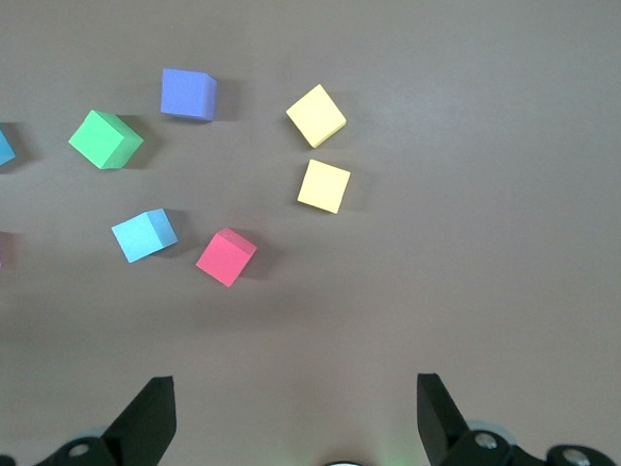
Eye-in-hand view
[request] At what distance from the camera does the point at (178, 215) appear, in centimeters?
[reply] 67.0 cm
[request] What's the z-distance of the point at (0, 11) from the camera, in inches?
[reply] 25.1 in
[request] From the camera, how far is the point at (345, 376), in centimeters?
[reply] 69.5 cm
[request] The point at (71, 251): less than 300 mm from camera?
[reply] Nope
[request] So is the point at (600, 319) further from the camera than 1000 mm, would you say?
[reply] Nope
